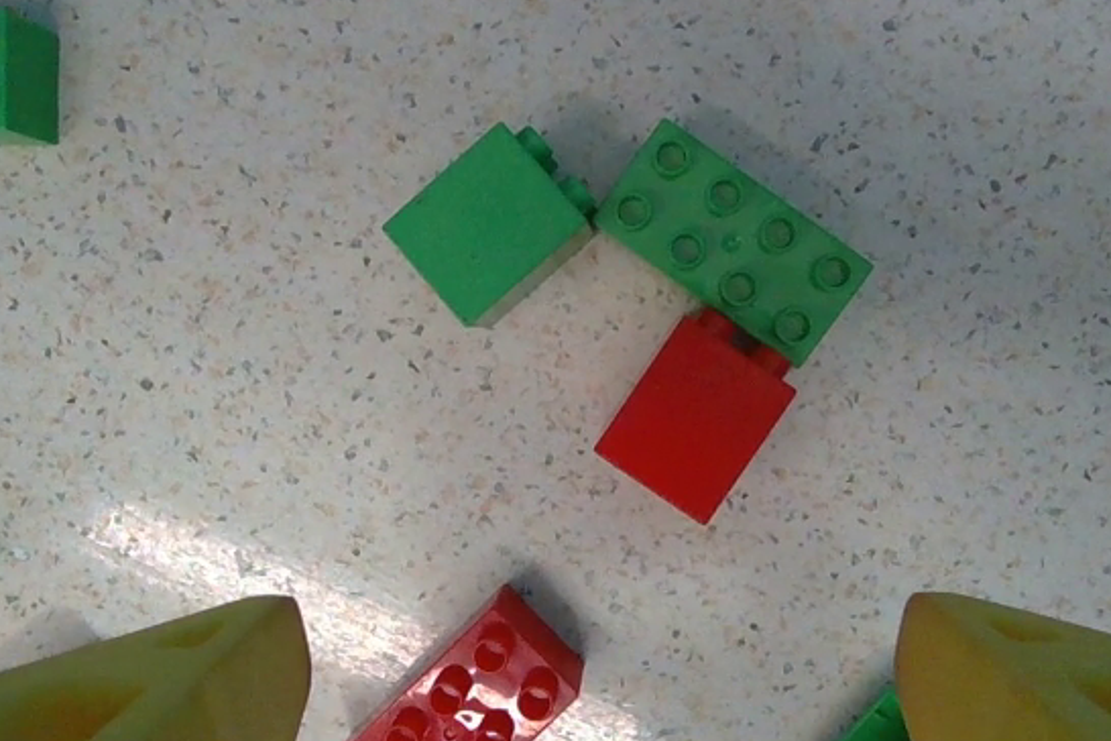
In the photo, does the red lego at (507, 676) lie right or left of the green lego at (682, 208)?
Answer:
left
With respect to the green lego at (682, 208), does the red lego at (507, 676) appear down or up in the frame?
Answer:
down
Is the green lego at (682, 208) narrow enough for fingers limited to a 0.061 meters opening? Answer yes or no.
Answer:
Yes.
